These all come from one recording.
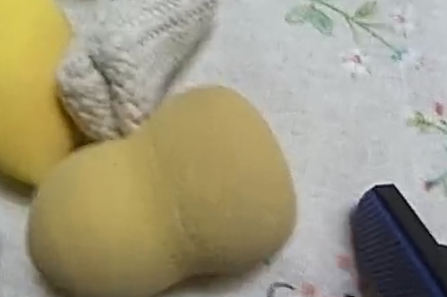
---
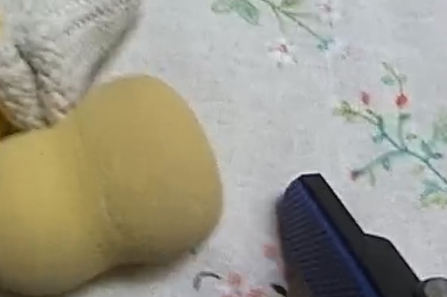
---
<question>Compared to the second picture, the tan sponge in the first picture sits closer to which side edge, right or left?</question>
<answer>right</answer>
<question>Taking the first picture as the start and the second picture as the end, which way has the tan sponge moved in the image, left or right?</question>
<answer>left</answer>
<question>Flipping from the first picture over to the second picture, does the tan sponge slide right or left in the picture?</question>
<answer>left</answer>
